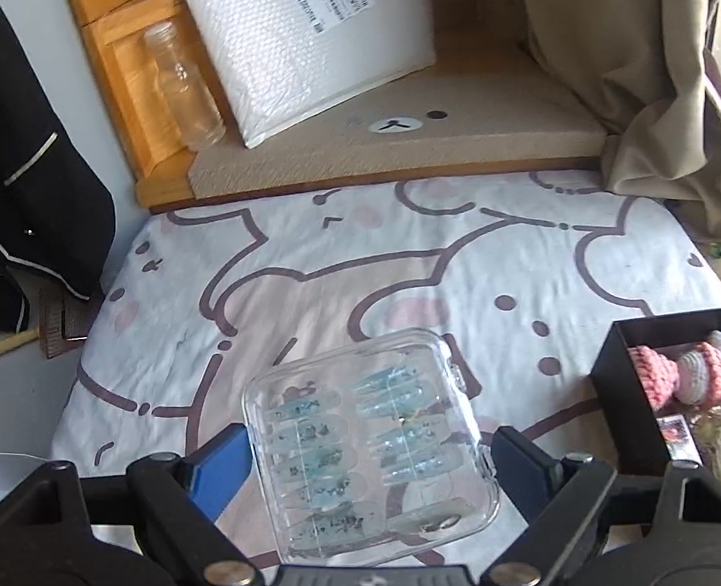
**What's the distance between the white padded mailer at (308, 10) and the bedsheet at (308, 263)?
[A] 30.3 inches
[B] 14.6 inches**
[B]

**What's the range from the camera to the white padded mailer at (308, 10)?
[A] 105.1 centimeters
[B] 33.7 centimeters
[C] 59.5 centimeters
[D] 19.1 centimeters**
[C]

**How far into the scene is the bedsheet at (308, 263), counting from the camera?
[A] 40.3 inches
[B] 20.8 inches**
[B]

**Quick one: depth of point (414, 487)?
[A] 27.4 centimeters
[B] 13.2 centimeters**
[B]

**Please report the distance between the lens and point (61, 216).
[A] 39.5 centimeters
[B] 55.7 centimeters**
[B]

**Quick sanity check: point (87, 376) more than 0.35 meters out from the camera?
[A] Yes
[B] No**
[A]

